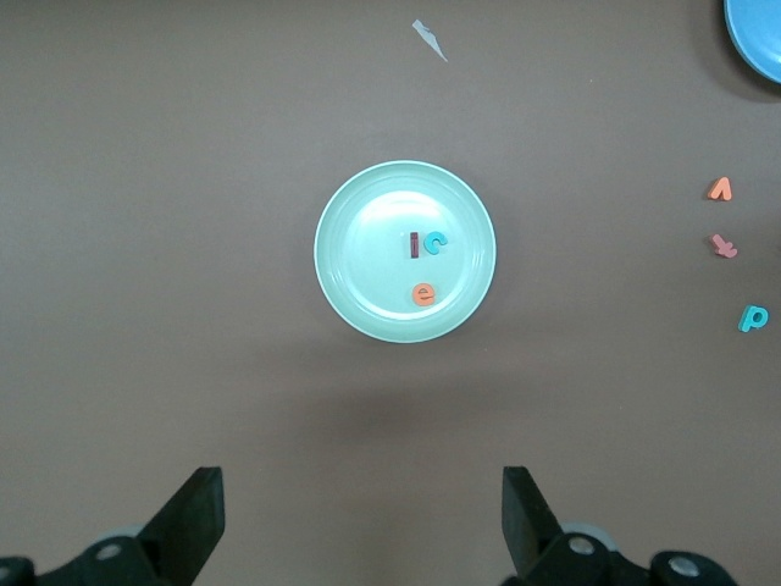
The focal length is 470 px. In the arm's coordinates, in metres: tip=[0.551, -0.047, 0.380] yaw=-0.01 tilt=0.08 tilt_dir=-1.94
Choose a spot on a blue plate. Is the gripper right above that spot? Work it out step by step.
Blue plate: at (381, 287)
Where the gripper would land: (394, 300)
Error right in the image ≈ -0.014 m
Error up in the image ≈ 0.015 m
Image right, in the arm's axes = (cos(yaw), sin(yaw)) = (cos(-0.01), sin(-0.01)) = (1.000, -0.010)
Image up, in the arm's axes = (-sin(yaw), cos(yaw)) = (0.010, 1.000)
Move = error right * image right + error up * image up = -0.014 * (1.000, -0.010) + 0.015 * (0.010, 1.000) = (-0.014, 0.015) m
Goal = tip + move = (0.551, -0.047) + (-0.014, 0.015) = (0.537, -0.032) m
Distance to move = sqrt((-0.014)^2 + 0.015^2) = 0.021 m
Lined up (within 0.02 m)? 0.021 >= 0.02, so no
